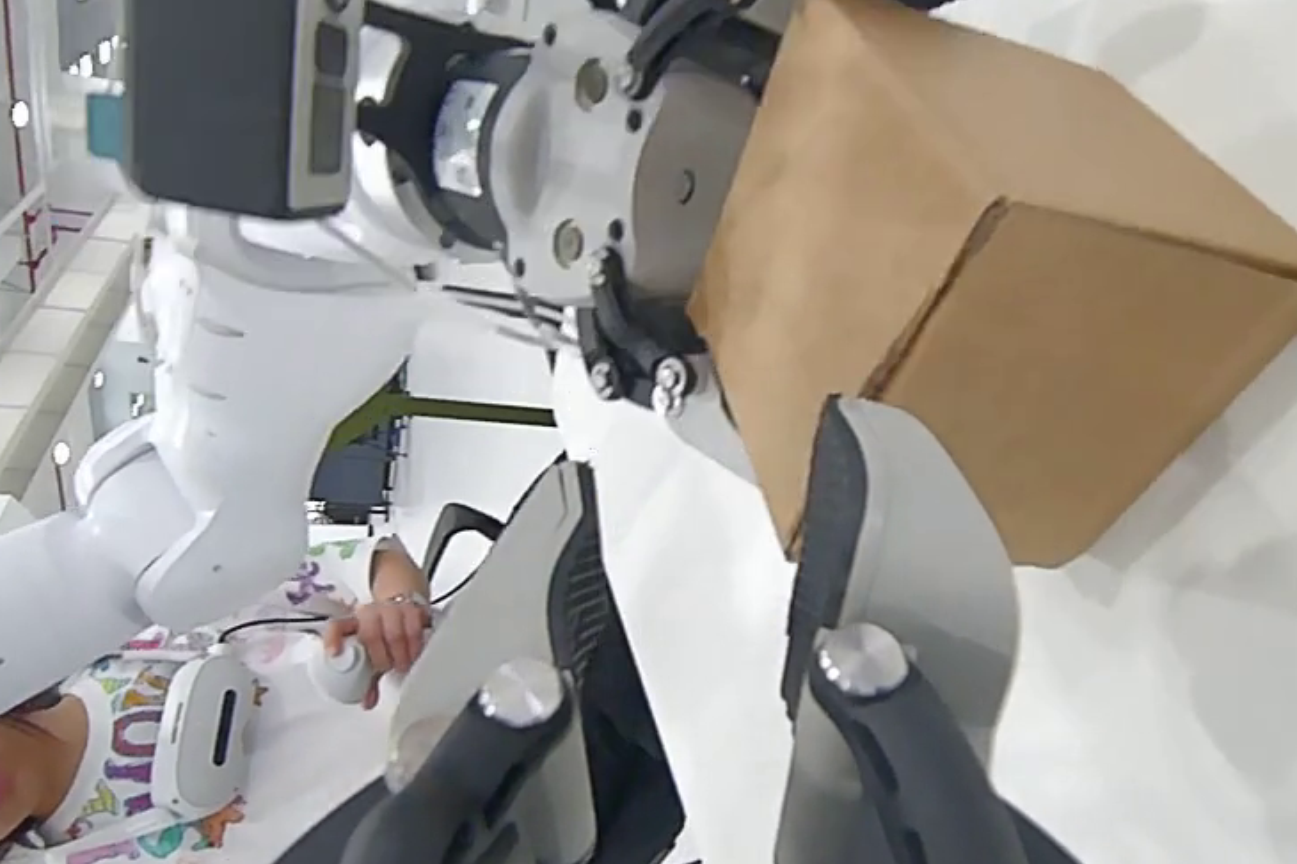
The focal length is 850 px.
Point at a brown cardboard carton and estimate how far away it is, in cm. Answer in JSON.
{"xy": [958, 228], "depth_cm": 12.3}
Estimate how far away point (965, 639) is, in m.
0.093
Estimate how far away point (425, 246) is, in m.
0.265
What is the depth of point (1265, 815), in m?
0.154
